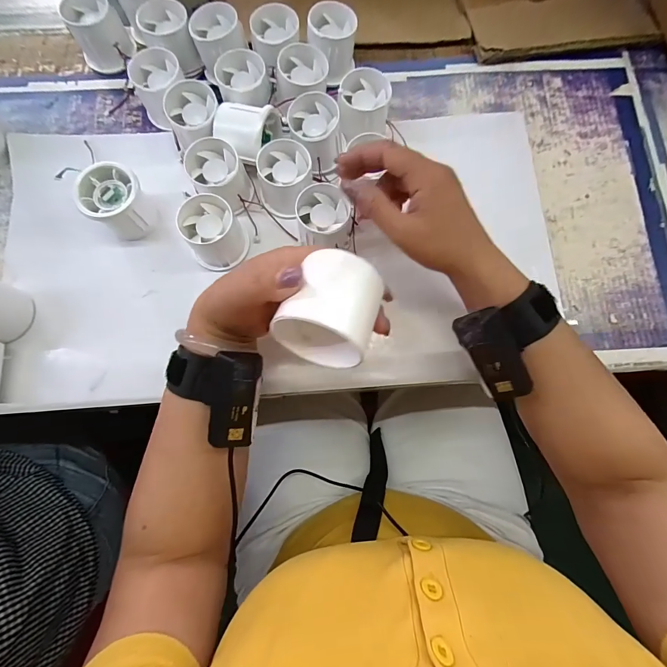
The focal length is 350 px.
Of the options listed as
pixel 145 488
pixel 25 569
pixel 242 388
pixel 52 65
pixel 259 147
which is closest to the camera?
pixel 242 388

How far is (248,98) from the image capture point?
13.64 inches

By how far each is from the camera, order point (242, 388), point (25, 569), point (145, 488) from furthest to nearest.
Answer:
point (25, 569), point (145, 488), point (242, 388)

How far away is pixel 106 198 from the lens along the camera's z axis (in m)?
0.324

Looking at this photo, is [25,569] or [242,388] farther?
[25,569]

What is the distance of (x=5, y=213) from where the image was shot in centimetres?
36.3

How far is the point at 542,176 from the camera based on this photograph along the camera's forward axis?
373 mm

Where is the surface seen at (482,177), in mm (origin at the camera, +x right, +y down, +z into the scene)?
(172, -180, 398)

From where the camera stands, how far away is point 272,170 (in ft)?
1.094

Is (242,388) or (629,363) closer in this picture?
(242,388)

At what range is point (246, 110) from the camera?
327mm

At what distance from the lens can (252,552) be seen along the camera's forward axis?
397mm

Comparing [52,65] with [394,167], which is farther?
[52,65]

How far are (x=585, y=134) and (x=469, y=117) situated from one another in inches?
5.08

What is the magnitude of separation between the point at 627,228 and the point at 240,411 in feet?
1.407

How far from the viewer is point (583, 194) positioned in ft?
1.220

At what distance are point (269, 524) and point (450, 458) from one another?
0.801ft

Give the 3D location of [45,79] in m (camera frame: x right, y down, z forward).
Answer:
(-0.334, -0.294, 0.400)

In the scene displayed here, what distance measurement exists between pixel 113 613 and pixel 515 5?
69.6 cm

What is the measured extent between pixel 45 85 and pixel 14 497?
1.605 feet

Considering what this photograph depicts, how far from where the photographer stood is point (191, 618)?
8.89 inches

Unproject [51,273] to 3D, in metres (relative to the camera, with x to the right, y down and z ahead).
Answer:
(-0.283, -0.060, 0.346)
